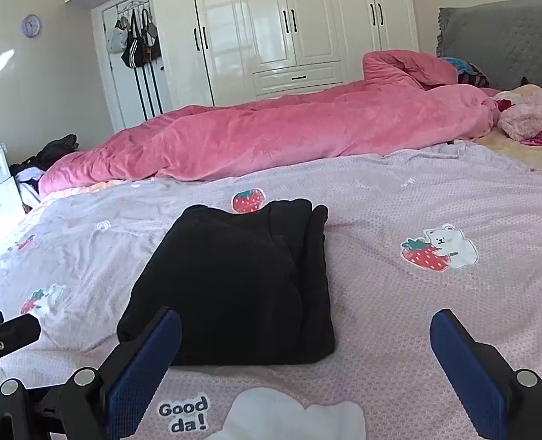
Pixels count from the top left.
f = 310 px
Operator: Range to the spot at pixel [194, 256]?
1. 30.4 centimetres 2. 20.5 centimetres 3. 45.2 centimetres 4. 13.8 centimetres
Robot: 1
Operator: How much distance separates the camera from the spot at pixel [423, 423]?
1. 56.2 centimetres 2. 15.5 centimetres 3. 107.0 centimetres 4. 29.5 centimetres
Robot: 2
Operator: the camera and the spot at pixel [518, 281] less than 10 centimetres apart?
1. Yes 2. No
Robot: 2
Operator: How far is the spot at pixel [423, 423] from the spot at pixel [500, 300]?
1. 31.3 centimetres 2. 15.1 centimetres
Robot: 2
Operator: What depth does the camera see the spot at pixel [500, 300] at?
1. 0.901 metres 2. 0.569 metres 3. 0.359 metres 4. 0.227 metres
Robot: 4
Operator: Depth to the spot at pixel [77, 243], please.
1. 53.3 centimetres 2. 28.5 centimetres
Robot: 1
